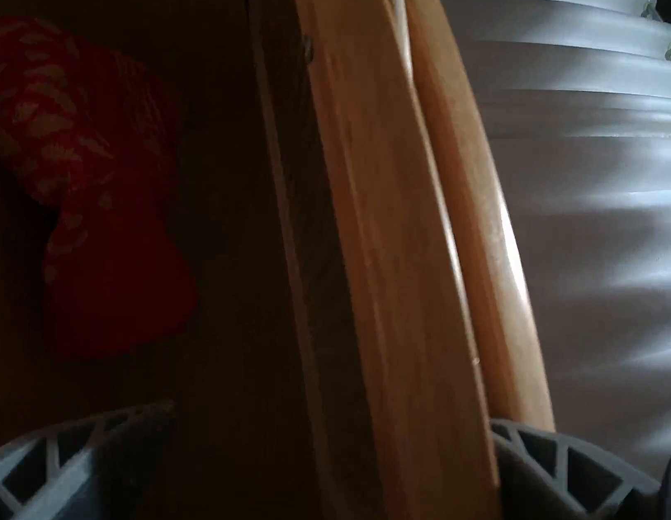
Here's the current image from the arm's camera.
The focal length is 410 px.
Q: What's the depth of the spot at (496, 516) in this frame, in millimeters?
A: 70 mm
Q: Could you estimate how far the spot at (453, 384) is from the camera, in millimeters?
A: 75 mm
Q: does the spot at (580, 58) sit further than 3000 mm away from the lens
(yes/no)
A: No
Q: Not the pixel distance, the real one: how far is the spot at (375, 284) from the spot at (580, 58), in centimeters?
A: 172.6 cm
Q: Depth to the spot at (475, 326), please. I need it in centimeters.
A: 11.1 cm
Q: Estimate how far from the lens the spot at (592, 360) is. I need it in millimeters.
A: 1078 mm
